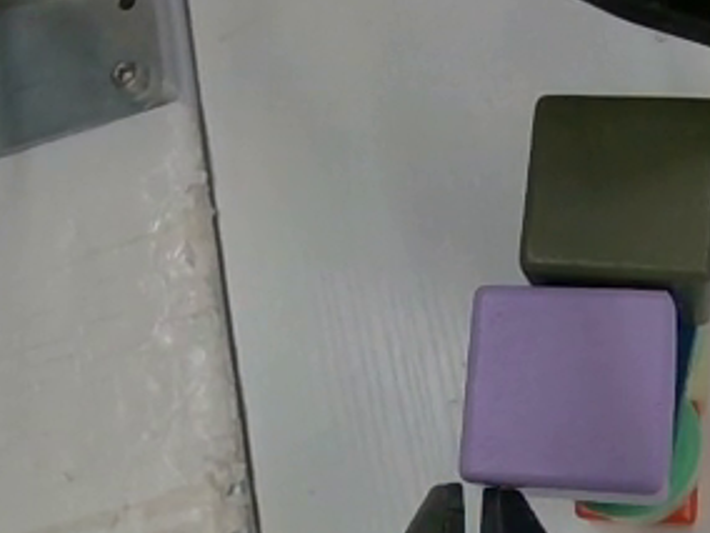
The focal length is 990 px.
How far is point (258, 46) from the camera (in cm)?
31.8
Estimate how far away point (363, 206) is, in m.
0.30
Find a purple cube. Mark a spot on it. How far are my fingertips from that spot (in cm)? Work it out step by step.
Where the fingertips would meet: at (477, 484), depth ~ 14.9 cm
Purple cube: at (571, 406), depth ~ 14.0 cm
Forward = object depth - fingertip depth = 14.0 - 14.9 = -0.9 cm
Right of the fingertips ~ 1.3 cm
Down from the fingertips ~ -1.2 cm
Straight-line distance = sqrt(forward**2 + right**2 + down**2) = sqrt((-0.9)**2 + 1.3**2 + (-1.2)**2) = 2.0 cm
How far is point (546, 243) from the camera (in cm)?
14.6
